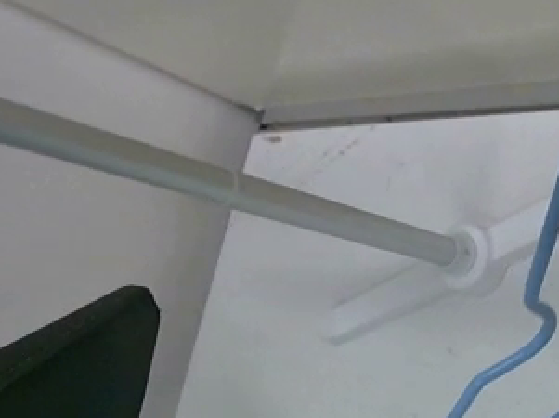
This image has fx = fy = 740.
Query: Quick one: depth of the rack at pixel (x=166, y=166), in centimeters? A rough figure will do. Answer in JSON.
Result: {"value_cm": 42}
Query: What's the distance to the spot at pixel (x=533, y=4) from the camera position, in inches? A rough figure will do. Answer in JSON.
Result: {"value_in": 19}
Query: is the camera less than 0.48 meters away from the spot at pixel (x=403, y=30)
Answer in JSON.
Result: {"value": false}
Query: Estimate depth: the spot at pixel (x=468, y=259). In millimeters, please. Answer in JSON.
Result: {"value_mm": 575}
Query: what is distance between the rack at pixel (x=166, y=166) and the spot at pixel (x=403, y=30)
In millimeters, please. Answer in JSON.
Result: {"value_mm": 271}
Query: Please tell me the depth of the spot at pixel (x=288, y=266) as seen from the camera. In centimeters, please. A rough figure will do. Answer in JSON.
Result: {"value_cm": 82}
